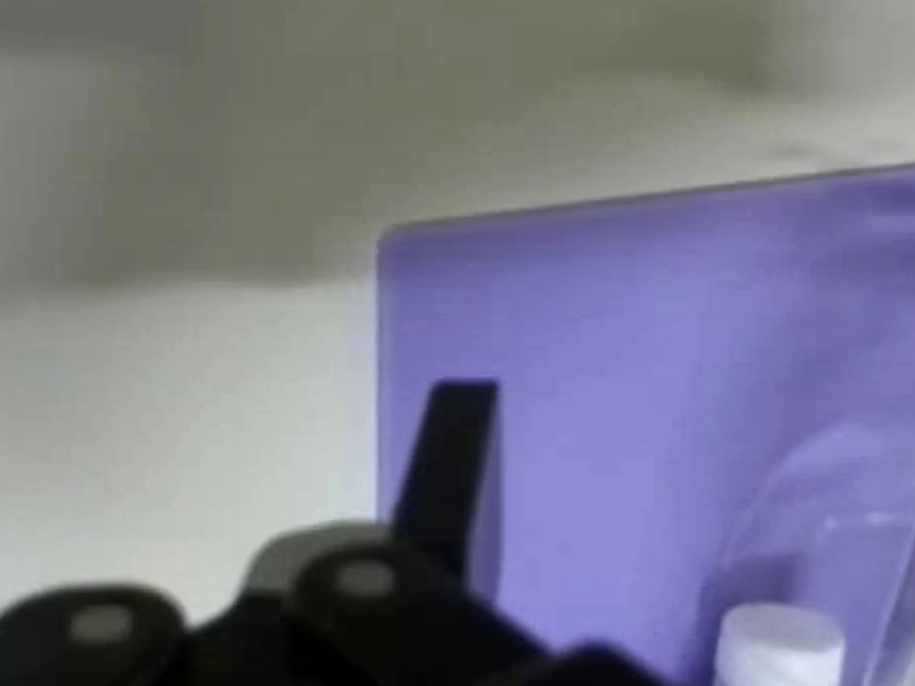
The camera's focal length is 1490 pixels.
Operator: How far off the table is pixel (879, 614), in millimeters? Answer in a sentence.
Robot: Pixel (879, 614) is 0 mm above the table.
